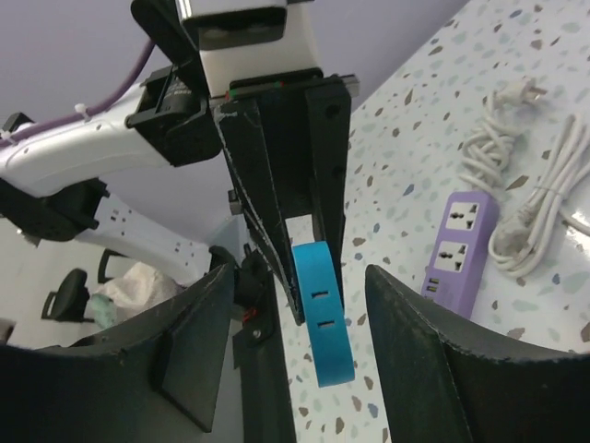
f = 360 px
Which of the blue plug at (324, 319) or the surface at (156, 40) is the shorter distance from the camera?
the blue plug at (324, 319)
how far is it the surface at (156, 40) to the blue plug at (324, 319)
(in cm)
I get 20.7cm.
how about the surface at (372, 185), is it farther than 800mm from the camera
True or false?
False
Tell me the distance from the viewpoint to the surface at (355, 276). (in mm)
Looks like 546mm.
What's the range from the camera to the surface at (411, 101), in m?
I'd say 0.605m.
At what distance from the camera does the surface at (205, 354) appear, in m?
The depth is 0.103m.
